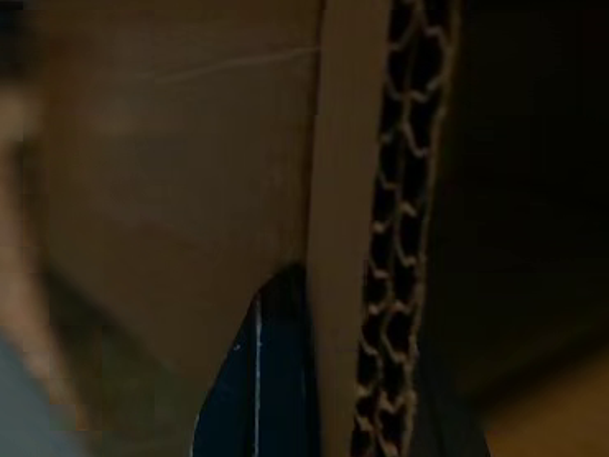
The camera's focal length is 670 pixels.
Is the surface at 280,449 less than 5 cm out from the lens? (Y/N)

N.

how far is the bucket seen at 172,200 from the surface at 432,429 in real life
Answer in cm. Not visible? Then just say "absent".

absent

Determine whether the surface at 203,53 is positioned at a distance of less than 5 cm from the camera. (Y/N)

N.

